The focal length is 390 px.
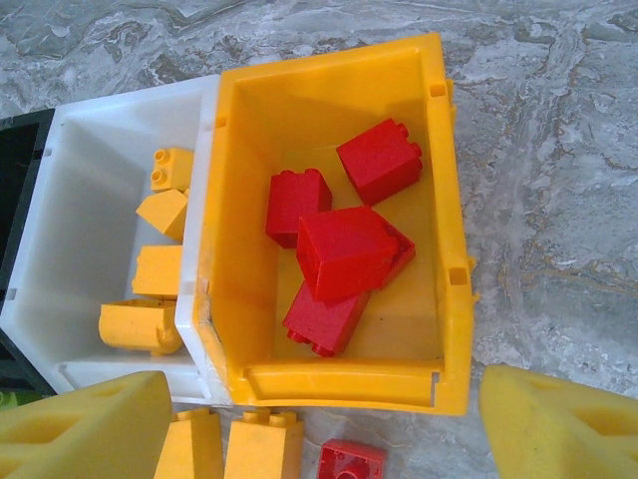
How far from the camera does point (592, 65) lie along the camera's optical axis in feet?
0.799

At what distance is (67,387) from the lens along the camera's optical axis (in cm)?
23.4

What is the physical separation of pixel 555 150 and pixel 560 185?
2.3cm

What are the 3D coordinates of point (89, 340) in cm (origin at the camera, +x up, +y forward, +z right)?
(-6.6, 25.1, -15.1)

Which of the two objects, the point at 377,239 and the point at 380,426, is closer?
the point at 377,239

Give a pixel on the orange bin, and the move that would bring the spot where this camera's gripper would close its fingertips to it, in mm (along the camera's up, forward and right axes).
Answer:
(454, 248), offset (32, 64, 53)

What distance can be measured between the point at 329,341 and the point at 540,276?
123 mm

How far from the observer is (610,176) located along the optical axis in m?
0.222

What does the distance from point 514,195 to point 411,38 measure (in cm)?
11.0

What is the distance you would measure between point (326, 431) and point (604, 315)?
163mm

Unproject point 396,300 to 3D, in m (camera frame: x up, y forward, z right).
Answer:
(-0.036, 0.231, 0.045)

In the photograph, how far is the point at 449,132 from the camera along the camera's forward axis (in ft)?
0.568

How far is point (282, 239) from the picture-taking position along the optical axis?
0.238 metres

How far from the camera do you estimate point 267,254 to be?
239mm

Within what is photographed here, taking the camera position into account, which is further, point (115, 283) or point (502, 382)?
point (115, 283)

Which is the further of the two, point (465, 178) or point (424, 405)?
point (465, 178)

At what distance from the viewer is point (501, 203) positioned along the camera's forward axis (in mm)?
234

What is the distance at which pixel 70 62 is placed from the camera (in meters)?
0.391
